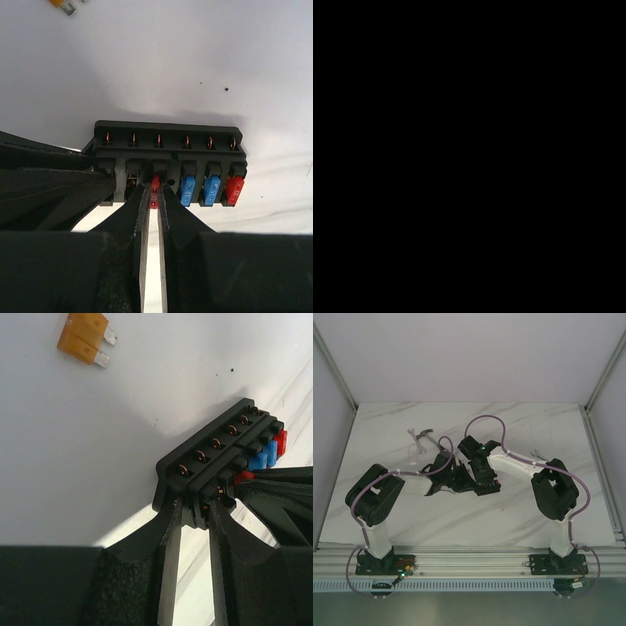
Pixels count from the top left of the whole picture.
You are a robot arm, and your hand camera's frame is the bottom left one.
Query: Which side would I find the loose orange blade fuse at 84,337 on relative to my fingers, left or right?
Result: left
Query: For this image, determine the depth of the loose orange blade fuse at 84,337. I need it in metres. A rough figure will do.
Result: 0.09
